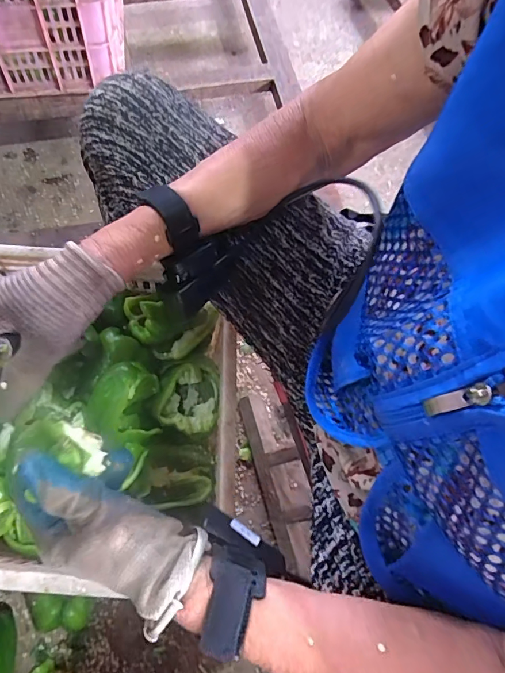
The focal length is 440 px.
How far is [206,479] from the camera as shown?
1.683 ft

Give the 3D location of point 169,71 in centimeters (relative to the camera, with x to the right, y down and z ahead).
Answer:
(-21.3, -66.1, 101.6)

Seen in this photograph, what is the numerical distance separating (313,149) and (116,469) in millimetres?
283

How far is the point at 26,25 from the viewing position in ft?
2.126

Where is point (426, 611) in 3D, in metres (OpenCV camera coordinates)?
(0.100, 0.166, 0.310)

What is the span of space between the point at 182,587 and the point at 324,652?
0.085 meters

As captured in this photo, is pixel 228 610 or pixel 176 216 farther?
pixel 176 216

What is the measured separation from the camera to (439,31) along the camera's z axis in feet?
0.775

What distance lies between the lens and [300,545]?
0.673 m

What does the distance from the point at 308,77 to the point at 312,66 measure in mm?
31

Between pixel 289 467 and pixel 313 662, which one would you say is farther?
pixel 289 467

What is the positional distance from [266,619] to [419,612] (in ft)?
0.320

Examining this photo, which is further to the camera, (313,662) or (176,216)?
(176,216)

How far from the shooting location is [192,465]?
52.7 centimetres

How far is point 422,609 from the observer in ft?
1.026

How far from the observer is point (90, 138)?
37.0 centimetres

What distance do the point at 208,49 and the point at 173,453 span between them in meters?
1.007

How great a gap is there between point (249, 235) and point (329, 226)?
75mm

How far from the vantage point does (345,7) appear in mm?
1185

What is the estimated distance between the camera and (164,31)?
1057 millimetres

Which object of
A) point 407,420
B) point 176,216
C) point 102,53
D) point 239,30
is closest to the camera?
point 407,420

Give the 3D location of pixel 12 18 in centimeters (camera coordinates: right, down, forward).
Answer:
(-40.0, -53.3, 63.2)

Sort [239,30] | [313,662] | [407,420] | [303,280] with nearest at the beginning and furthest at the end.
[407,420]
[313,662]
[303,280]
[239,30]
